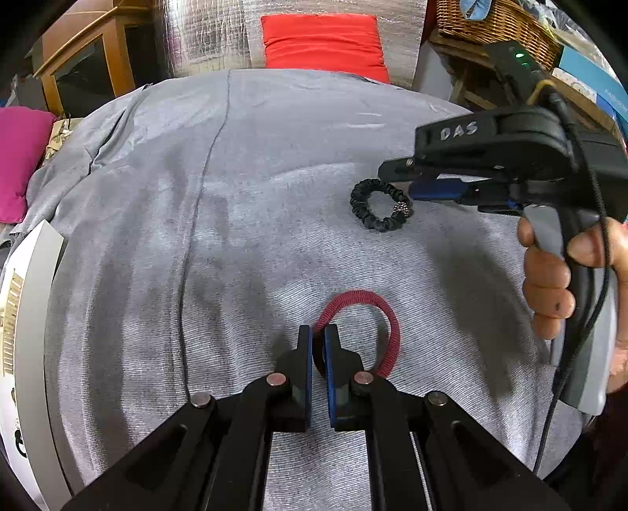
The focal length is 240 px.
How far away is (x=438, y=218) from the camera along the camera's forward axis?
18.8cm

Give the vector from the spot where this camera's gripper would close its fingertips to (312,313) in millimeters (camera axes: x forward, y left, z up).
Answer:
(12, 0, 9)

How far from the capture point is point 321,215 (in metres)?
0.191

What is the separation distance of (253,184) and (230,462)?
225 mm

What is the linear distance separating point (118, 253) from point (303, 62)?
714 millimetres

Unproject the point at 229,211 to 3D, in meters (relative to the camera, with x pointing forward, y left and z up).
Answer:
(0.202, 0.074, 0.052)

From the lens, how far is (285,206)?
7.92 inches

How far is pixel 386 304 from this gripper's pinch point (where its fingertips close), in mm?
49

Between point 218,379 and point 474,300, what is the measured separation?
0.575 ft

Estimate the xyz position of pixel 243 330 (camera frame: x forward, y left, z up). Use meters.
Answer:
(0.135, 0.041, -0.035)

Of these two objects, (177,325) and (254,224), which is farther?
(254,224)

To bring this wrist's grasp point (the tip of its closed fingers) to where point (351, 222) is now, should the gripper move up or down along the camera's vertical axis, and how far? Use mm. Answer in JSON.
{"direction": "up", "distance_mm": 72}

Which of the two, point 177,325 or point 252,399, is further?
point 177,325

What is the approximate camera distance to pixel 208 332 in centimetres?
13.2

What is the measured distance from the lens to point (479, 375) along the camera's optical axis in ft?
0.377

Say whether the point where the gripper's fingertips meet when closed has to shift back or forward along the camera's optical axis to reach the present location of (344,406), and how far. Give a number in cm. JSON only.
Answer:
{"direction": "back", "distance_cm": 6.2}

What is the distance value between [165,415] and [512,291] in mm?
261

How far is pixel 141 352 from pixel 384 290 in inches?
6.52

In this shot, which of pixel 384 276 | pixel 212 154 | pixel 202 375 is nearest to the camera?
pixel 202 375

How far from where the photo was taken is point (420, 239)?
175mm

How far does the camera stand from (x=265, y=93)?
0.406m

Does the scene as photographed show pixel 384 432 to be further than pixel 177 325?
No

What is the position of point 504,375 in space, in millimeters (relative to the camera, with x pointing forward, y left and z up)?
(111, -128, -70)

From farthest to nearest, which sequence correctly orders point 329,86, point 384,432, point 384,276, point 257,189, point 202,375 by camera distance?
point 329,86 → point 257,189 → point 384,276 → point 202,375 → point 384,432

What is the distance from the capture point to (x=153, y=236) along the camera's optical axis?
17.7 centimetres

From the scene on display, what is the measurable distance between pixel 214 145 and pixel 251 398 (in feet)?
1.040

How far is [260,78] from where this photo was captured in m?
0.412
